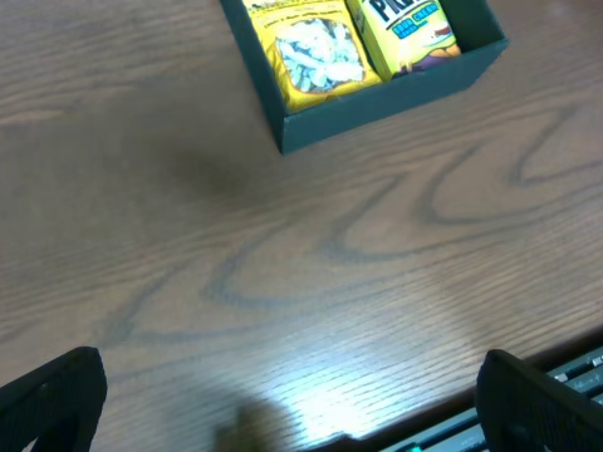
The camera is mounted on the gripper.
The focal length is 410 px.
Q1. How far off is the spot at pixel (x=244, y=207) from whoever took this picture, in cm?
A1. 37.7 centimetres

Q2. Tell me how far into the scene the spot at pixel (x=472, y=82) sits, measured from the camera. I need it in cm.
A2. 40.4 centimetres

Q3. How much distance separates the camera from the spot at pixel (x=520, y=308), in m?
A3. 0.375 metres

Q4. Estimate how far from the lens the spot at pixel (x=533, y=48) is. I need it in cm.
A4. 42.6 centimetres

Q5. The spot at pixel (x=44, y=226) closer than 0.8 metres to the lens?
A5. yes

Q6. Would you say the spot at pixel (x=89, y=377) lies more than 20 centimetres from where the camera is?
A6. no

